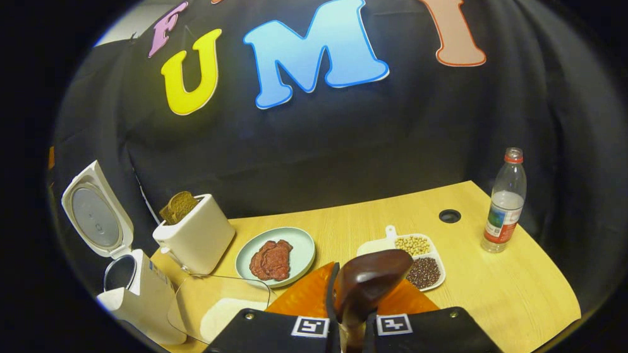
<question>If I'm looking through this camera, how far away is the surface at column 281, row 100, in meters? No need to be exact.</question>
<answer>0.45 m.</answer>
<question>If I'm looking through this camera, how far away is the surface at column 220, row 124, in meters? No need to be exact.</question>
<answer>0.52 m.</answer>
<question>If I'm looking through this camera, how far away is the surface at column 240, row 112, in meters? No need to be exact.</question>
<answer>0.49 m.</answer>
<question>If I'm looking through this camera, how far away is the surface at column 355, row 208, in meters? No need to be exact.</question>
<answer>0.53 m.</answer>
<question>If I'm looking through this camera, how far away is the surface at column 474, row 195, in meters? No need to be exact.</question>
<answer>0.39 m.</answer>
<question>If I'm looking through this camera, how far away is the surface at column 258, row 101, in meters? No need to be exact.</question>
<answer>0.47 m.</answer>
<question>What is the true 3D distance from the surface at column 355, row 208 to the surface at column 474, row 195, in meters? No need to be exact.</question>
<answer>0.32 m.</answer>
